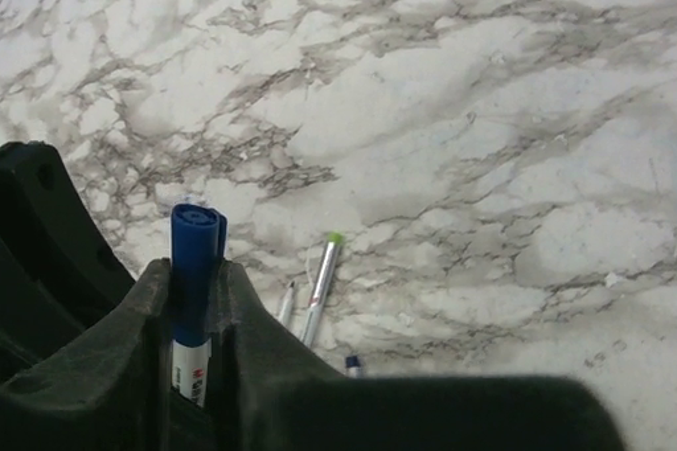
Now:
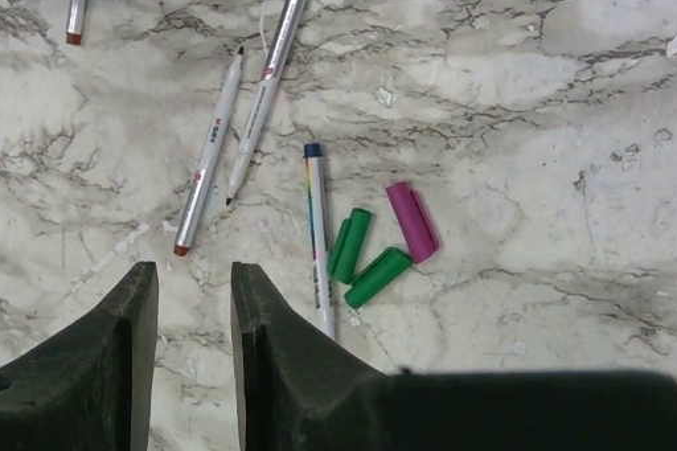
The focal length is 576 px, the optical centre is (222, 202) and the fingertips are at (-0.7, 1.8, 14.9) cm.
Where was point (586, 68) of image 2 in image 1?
[551, 295]
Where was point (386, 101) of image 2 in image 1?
[407, 322]
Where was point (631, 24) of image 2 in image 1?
[576, 263]
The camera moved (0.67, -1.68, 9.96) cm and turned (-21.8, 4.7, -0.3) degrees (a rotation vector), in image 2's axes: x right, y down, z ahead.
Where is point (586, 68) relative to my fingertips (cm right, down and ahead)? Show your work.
Same point in image 1: (551, 295)
Lens distortion: small
With the camera's turn undone = (551, 295) rotated by (21.8, -4.7, 0.3) degrees = (494, 75)
Parallax in x = 494 − 586 = -92 px
Pixels from centre = 494 − 222 = 272 px
Depth = (focal length × move right − pixels from centre × move ahead) / parallax = (576 × 0.67 − 272 × 9.96) / (-92) = (385.92 − 2709.12) / (-92) = -2323.2 / (-92) = 25.3 cm
Right of the camera ≈ 16.2 cm
Down from the camera ≈ -6.0 cm
Offset = (right, down, depth) − fingertips = (16.2, -6.0, 25.3) − (-0.7, 1.8, 14.9) = (16.9, -7.8, 10.4) cm
If I closed now, would that point be between the fingertips? no
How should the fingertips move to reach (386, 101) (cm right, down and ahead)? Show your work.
Same point in image 1: (407, 322)
Lens distortion: small
With the camera's turn undone = (407, 322) rotated by (21.8, -4.7, 0.3) degrees = (355, 101)
Parallax in x = 355 − 386 = -31 px
Pixels from centre = 355 − 222 = 133 px
Depth = (focal length × move right − pixels from centre × move ahead) / parallax = (576 × 0.67 − 133 × 9.96) / (-31) = (385.92 − 1324.68) / (-31) = -938.76 / (-31) = 30.3 cm
Right of the camera = (x − centre x) × depth / focal length = (386 − 222) × 30.3 / 576 = 8.6 cm
Down from the camera = (y − centre y) × depth / focal length = (101 − 202) × 30.3 / 576 = -5.3 cm
Offset = (right, down, depth) − fingertips = (8.6, -5.3, 30.3) − (-0.7, 1.8, 14.9) = (9.3, -7.1, 15.4) cm
If I closed now, would that point be between the fingertips? no
